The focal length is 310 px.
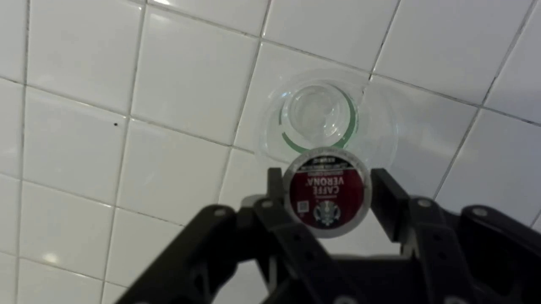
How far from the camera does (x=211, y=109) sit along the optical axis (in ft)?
1.057

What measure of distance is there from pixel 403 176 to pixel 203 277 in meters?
0.287

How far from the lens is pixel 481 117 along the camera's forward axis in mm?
309

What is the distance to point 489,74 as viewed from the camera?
0.969 ft

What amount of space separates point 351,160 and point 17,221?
42.2 cm

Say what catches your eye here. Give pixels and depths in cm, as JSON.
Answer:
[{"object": "coffee pod", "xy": [326, 192], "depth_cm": 17.2}, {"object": "cup", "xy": [319, 111], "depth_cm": 31.4}]

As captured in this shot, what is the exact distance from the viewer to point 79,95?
32.6 centimetres

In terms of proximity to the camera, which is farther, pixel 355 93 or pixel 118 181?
pixel 118 181

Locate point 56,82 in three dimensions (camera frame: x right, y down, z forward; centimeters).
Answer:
(-22.5, -7.3, 32.4)

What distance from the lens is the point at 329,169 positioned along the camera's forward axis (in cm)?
17.2

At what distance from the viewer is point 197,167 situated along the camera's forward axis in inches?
13.54

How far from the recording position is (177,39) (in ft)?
0.993

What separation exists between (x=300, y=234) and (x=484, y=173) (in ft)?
1.029

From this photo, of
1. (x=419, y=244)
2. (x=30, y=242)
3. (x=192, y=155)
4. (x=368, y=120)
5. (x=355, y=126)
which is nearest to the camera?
(x=419, y=244)

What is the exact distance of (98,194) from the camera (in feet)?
1.190

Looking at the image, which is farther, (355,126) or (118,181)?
(118,181)

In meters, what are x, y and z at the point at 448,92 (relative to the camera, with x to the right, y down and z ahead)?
(0.172, -0.059, 0.303)

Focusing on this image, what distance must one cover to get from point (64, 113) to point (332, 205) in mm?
312
